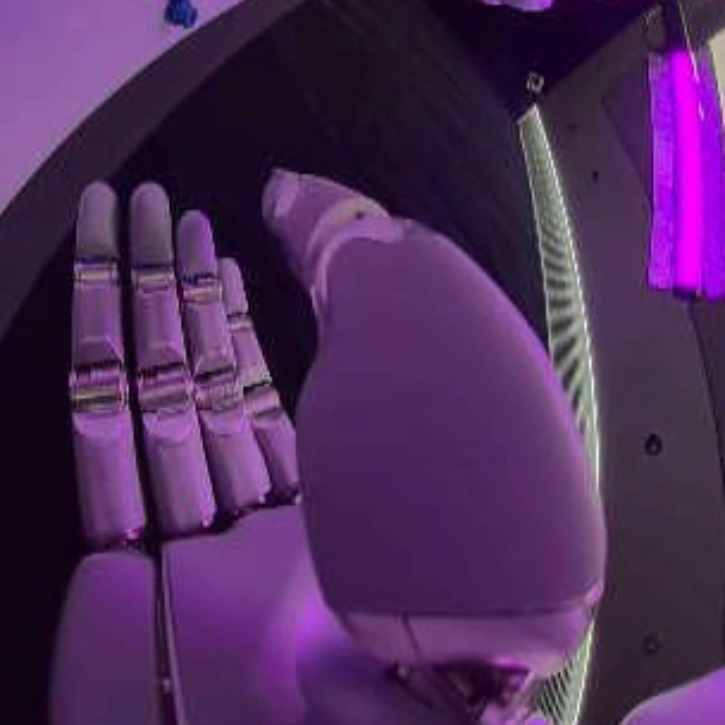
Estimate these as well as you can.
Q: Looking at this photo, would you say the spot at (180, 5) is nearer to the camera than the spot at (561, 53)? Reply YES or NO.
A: YES.
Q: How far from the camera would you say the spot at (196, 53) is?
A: About 25.7 cm.
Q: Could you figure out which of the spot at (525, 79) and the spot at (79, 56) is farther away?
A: The spot at (525, 79).
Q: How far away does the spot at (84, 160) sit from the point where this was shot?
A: About 17.5 cm.
